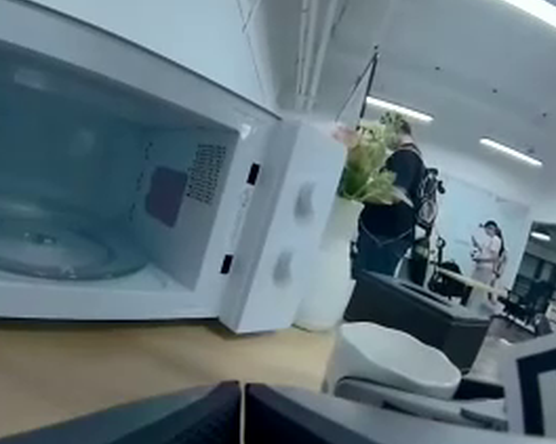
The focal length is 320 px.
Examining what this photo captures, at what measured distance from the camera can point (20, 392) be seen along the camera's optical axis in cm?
15.8

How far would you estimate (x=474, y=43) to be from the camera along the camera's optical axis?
3.709 m

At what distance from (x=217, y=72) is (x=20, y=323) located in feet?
7.229

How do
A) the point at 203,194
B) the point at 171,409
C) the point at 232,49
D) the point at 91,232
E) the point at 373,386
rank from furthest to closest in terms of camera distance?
the point at 232,49 > the point at 91,232 > the point at 203,194 > the point at 373,386 > the point at 171,409

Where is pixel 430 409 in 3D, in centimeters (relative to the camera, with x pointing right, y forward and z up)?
(8.1, 14.5, -9.6)

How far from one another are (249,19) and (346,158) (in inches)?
97.99

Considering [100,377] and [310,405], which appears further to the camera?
[100,377]

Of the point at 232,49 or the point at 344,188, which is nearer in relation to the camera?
the point at 344,188

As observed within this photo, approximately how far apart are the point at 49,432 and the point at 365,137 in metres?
0.434

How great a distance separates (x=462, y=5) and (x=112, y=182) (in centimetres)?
437.1

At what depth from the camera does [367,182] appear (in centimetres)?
43.7

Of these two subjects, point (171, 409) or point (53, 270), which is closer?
point (171, 409)

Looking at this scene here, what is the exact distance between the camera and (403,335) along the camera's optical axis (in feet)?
0.869

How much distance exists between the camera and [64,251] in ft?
0.976

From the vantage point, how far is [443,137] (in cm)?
557.4

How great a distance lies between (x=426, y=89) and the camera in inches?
210.94

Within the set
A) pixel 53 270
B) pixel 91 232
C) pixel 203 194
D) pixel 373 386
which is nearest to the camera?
pixel 373 386

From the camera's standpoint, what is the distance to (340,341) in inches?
9.09

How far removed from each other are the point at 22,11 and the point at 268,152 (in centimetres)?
25.9

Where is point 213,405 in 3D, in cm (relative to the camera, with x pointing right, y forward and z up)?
(-1.8, 8.7, -5.6)

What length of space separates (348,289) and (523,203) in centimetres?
648.5

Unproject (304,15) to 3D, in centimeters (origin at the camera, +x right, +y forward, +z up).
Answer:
(30.6, 293.6, 210.1)

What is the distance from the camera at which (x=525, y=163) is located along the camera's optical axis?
5190 millimetres
